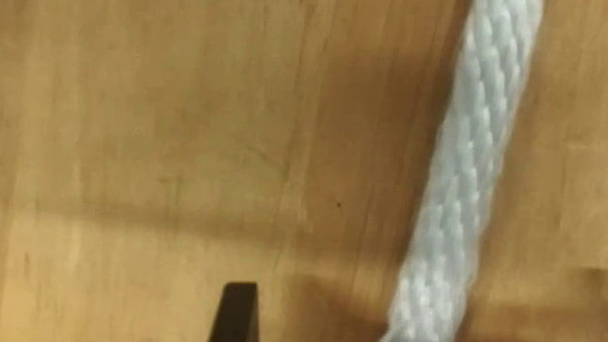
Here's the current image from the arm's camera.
Depth reading at the spot at (162, 35)?
0.184 m
In this picture, how far from the camera is the spot at (343, 222)?
0.180 m
how much behind the spot at (211, 337) is the spot at (131, 329)
0.059 m
Could you estimate how far the spot at (300, 139) is from the camera?
0.181 m
I'd like the distance from the camera to the spot at (249, 245).
0.182 m
I'd like the distance from the camera to the spot at (228, 233).
0.183 m
Length of the straight line joining the spot at (343, 222) and the spot at (228, 233)?
0.030 m
Quick check: how far is the spot at (211, 337) from the spot at (162, 35)?
0.089 m
